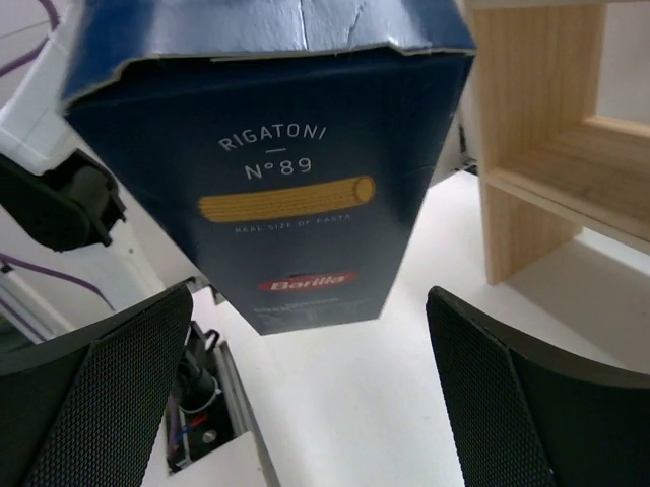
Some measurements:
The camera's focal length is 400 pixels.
When you look at this photo, can you tell me which of the two, the point at 56,46 or the point at 60,465, is positioned farther away from the camera that took it?
the point at 56,46
Quick one: the point at 323,53 nearer the lens than the point at 467,348?
yes
What's the distance to the point at 576,367 from the camera position?
3.0 in
Please tell me the depth of the point at 246,90 as seen from the camera.
3.3 in
Tell me the distance from the viewpoint to the point at 35,373.
2.8 in
